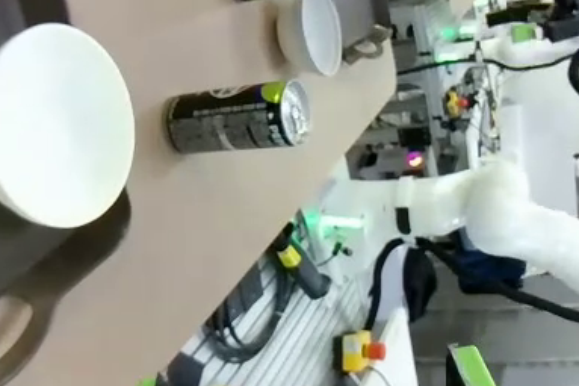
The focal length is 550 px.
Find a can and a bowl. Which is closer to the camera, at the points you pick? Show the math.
Can: at (256, 115), depth ≈ 40.8 cm
Bowl: at (49, 108), depth ≈ 30.4 cm
Depths: 30.4 < 40.8
Answer: bowl
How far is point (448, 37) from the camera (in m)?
1.842
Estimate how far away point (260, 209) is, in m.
0.598
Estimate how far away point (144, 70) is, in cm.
44.0
